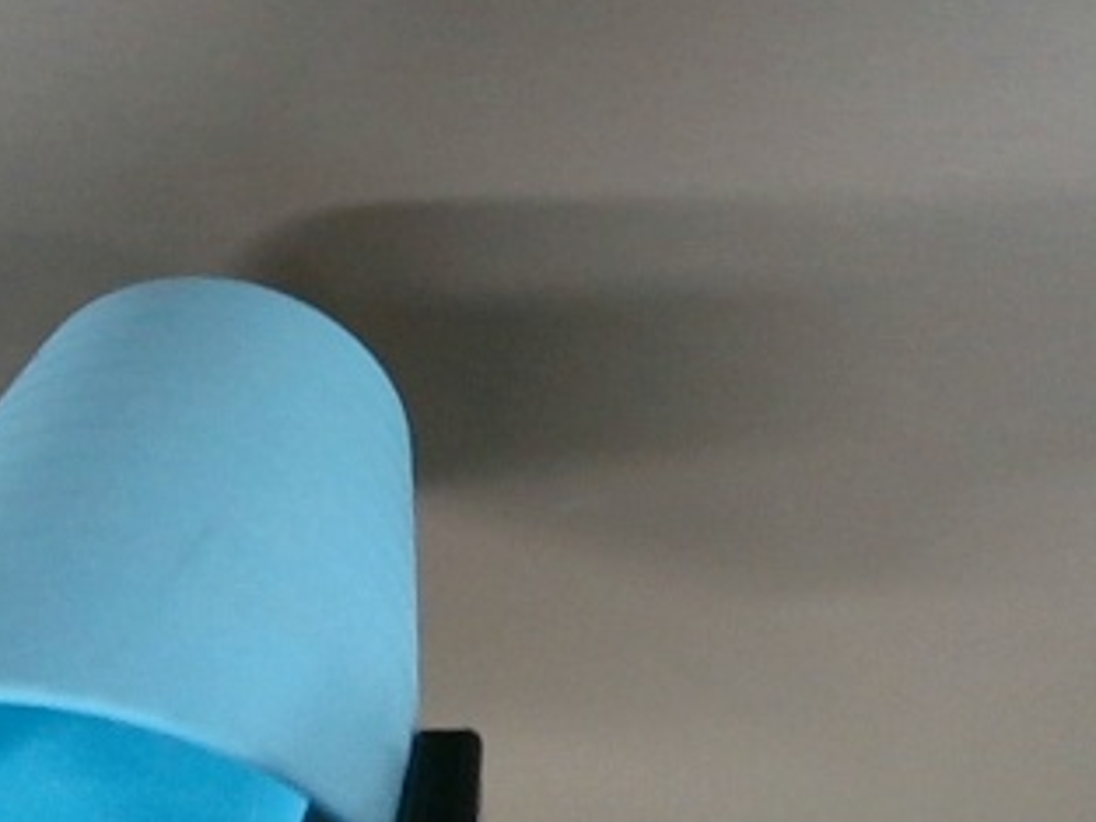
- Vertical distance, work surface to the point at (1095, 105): 0.0 cm
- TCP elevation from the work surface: 7.5 cm
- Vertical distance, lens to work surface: 17.5 cm
